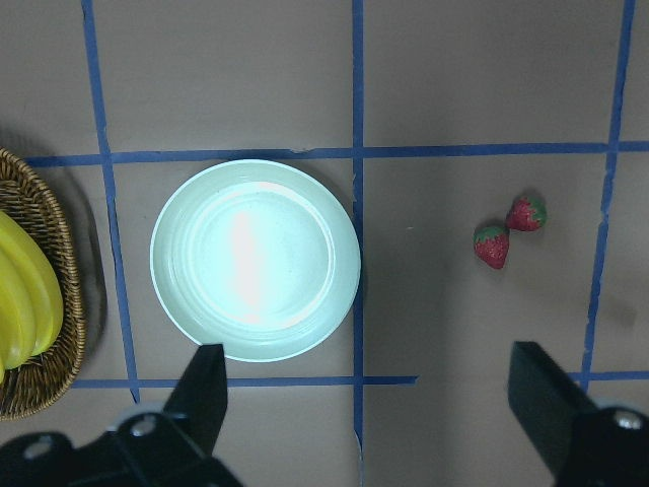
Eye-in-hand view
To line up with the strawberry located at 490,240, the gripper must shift right.
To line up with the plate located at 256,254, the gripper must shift left.
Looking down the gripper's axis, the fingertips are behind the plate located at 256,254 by 30.1 centimeters.
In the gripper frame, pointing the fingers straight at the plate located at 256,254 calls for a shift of 9.3 centimeters to the left and 3.7 centimeters down.
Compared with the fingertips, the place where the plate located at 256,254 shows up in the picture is higher.
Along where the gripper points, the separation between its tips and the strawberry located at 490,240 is 28.5 centimeters.
